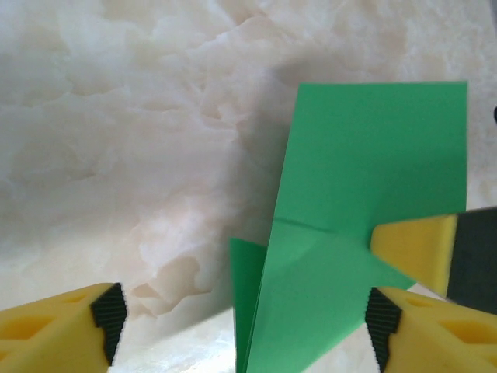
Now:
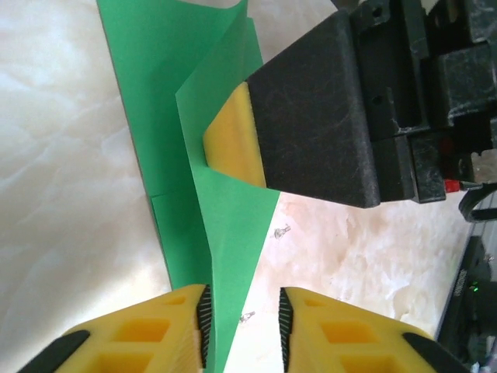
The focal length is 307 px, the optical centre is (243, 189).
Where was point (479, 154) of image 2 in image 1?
out of view
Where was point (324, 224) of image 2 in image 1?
hidden
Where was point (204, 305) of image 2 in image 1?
on the gripper
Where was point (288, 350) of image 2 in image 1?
on the gripper
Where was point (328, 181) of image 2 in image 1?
moved
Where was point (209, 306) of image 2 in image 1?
on the gripper
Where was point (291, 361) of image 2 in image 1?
on the gripper
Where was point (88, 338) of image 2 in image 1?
on the gripper
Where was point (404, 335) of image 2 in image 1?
on the gripper
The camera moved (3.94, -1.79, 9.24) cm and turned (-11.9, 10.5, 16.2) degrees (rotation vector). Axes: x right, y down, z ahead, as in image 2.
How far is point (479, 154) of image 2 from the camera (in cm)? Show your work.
Match in image 1: out of view, so can't triangulate
Depth by eye ≈ 8.7 cm
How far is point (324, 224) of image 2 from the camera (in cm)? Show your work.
Match in image 1: hidden, so can't triangulate
Depth by eye ≈ 21.5 cm
